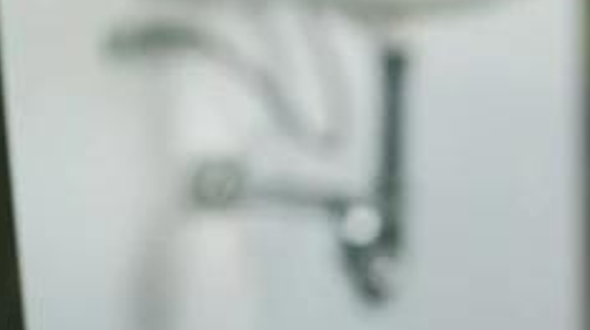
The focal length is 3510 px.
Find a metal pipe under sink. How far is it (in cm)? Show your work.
Location: (344, 207)
Edge pixels: (202, 210), (404, 177)
Size in the image = √((404 − 202)² + (210 − 177)²) = 205 px
Actual size ≈ 18.4 cm
Depth = focal length × actual size / size in the image = 3510 × 18.4 / 205 = 315.0 cm
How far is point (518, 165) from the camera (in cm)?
355.3
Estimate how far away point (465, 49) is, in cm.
342.6
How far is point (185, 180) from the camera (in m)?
3.043
